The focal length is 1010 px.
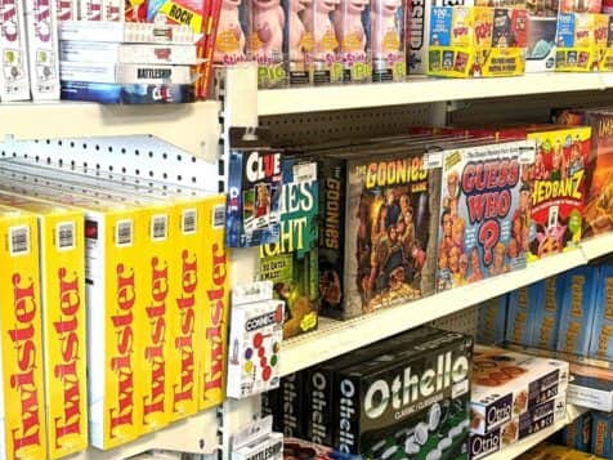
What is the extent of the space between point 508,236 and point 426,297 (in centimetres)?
32

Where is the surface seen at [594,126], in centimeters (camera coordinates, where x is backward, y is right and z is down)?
(-251, 70, -25)

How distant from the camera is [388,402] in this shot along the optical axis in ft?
6.25

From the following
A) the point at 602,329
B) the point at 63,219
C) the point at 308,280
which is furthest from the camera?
the point at 602,329

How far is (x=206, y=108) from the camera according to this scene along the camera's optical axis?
52.4 inches

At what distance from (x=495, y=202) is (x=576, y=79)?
0.39 m

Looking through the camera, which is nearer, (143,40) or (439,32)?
(143,40)

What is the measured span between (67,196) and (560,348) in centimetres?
189

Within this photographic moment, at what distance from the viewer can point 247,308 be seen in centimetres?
140

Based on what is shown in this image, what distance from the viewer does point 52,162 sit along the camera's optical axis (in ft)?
5.05

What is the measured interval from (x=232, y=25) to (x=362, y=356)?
2.46 feet

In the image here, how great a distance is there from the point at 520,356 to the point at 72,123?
1.73 m

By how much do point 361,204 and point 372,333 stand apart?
0.22m

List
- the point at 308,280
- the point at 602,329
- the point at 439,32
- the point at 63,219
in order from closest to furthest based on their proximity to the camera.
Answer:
the point at 63,219, the point at 308,280, the point at 439,32, the point at 602,329

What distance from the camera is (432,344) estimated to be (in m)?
2.05

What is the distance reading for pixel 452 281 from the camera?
2033 millimetres

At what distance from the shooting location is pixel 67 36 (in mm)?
1178

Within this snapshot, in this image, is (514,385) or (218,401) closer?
(218,401)

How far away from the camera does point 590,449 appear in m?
2.90

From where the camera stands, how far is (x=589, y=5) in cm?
254

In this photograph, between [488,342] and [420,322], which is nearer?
[420,322]

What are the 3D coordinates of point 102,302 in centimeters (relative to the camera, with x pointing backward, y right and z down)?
(-121, -24, 9)

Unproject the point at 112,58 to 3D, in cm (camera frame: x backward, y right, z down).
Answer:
(-116, -22, -19)
